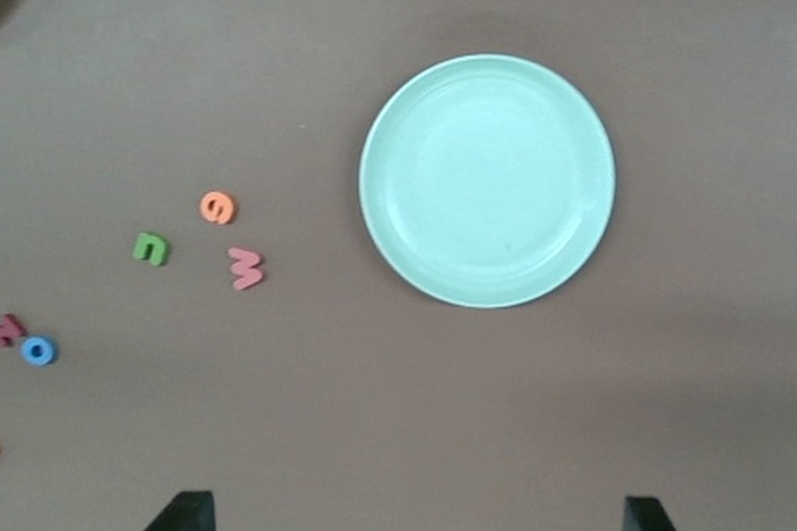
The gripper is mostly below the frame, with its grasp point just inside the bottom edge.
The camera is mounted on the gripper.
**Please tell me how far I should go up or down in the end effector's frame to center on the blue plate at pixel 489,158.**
The gripper should go 0.094 meters up.

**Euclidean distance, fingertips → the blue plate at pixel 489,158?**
About 0.423 meters straight-line.

